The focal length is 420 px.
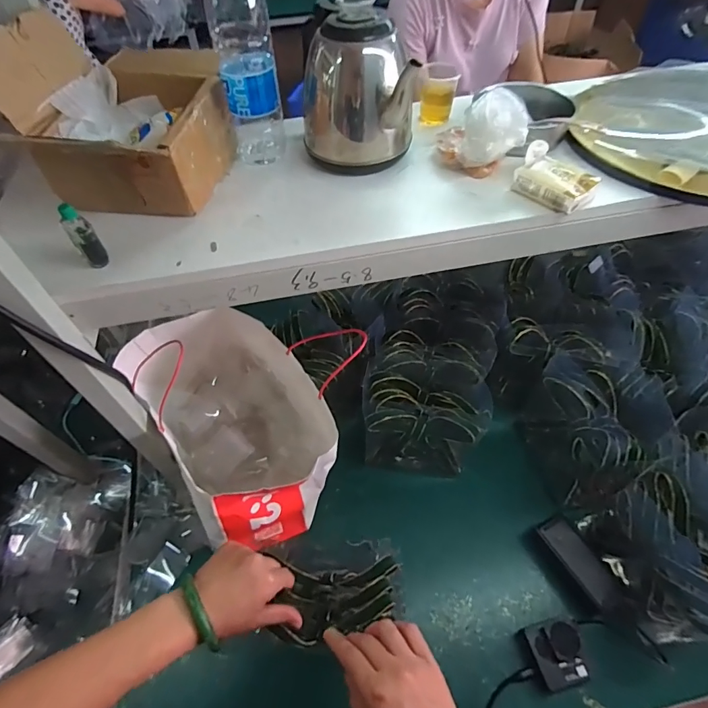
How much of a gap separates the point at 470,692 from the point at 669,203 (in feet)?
2.230

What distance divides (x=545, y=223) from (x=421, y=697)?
477 millimetres

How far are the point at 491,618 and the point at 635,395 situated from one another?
41.6cm

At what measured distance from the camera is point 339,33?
44.1 cm

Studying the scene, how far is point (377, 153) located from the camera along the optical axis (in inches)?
19.76

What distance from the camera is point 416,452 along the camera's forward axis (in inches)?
31.11

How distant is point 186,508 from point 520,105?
2.540 ft

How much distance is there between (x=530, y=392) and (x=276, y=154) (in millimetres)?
619

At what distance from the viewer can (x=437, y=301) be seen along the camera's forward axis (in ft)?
2.740

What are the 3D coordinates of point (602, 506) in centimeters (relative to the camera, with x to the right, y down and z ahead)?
(40.2, 24.5, 71.3)

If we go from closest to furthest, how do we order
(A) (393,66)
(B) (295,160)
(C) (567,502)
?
(A) (393,66), (B) (295,160), (C) (567,502)

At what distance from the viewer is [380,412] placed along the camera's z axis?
671mm

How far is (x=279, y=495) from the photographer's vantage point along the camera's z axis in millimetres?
651

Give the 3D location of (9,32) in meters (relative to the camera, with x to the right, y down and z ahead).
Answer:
(-0.356, -0.332, 0.416)

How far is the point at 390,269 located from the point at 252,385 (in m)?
0.456

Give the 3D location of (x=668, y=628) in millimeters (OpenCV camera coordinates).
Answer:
(449, 391, 638)

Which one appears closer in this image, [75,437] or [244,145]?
[244,145]

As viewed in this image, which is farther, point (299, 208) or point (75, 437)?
point (75, 437)

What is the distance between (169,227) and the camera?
0.449m

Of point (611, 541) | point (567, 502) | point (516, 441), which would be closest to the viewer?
point (611, 541)

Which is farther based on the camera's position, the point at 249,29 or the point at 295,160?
the point at 295,160

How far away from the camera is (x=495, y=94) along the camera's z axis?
45.6 cm

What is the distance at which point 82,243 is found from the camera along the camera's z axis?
1.318 ft
